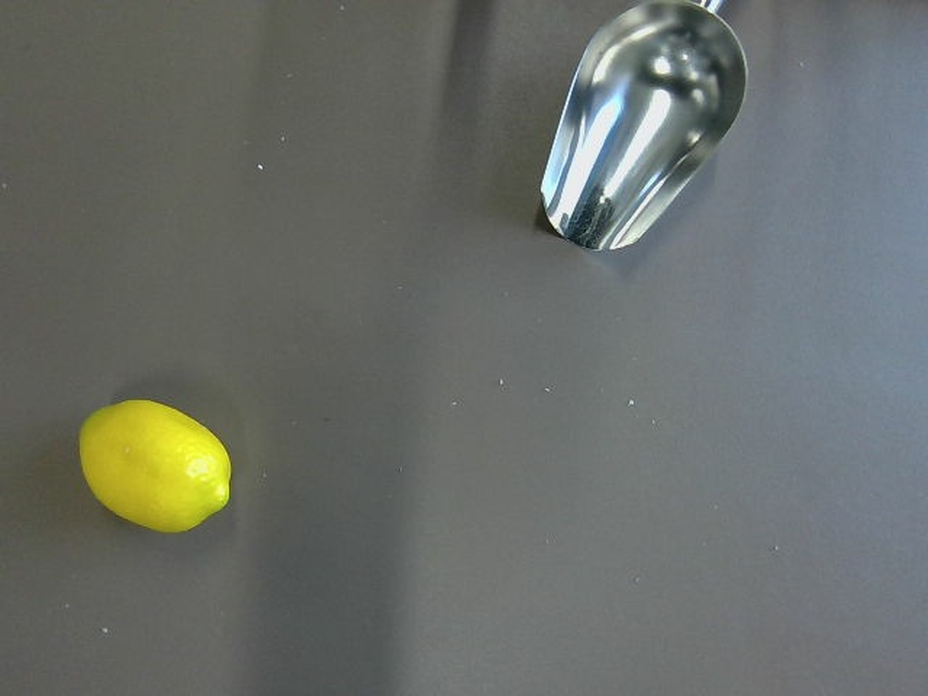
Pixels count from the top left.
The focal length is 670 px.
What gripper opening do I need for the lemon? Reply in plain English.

I'd estimate 77 mm.

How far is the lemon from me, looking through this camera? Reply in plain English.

The lemon sits about 353 mm away.

